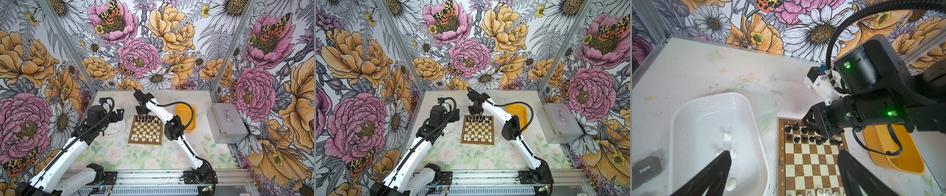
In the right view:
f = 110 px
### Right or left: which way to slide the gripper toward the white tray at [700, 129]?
Should be left.

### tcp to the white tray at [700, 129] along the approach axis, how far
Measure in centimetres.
Approximately 16.3 centimetres.

